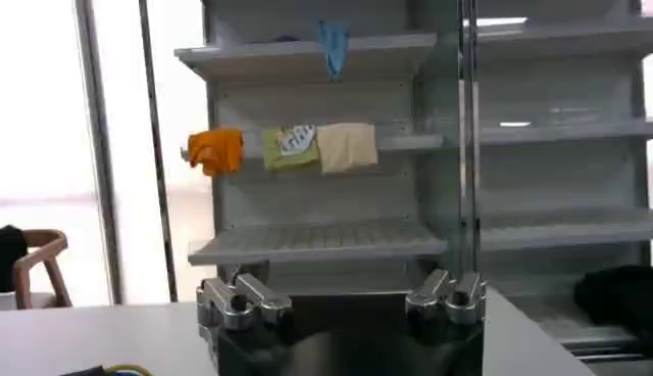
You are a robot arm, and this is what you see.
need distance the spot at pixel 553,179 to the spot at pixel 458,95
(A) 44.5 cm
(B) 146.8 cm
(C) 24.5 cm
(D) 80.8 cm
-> D
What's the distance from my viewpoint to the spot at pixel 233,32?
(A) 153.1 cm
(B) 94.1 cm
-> A
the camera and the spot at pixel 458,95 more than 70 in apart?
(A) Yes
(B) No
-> B
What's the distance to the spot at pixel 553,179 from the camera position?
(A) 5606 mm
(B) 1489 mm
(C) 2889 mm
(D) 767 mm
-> B
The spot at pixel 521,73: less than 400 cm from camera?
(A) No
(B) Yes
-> B
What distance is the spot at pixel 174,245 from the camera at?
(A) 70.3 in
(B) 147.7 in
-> A
